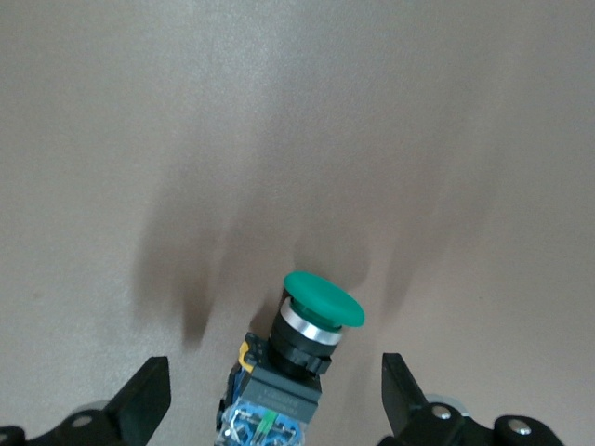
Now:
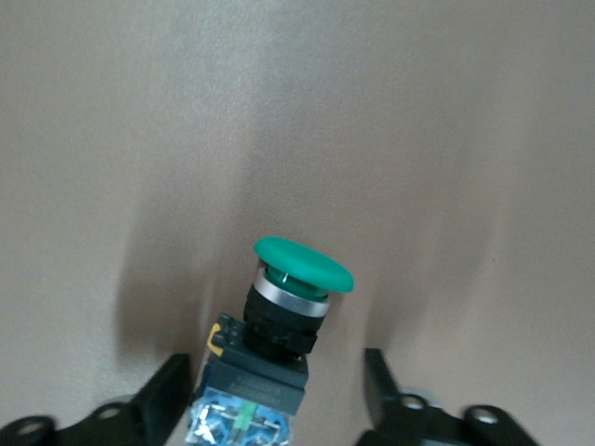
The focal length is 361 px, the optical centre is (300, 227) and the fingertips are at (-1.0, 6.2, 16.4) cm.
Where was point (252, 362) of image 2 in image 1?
[277, 379]
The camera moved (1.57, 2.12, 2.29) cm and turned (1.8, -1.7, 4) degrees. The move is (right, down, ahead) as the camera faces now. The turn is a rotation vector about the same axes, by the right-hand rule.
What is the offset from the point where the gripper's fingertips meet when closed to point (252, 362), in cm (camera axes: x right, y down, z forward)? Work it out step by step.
In image 1: (277, 379)
Lens distortion: small
With the camera's turn undone = (277, 379) rotated by (-1.8, 1.7, -4) degrees = (299, 393)
Parallax in x = 299 − 252 = 47 px
Pixels from centre = 299 − 300 = -1 px
Depth = (focal length × move right − pixels from centre × move ahead) / parallax = (361 × 1.57 − (-1) × 2.29) / 47 = (566.77 − (-2.29)) / 47 = 569.06 / 47 = 12.1 cm
Right of the camera = (x − centre x) × depth / focal length = (252 − 300) × 12.1 / 361 = -1.6 cm
Down from the camera = (y − centre y) × depth / focal length = (362 − 227) × 12.1 / 361 = 4.5 cm
Offset = (right, down, depth) − fingertips = (-1.6, 4.5, 12.1) − (-1.0, 6.2, 16.4) = (-0.6, -1.7, -4.3) cm
Would closing now pinch that exact spot? no
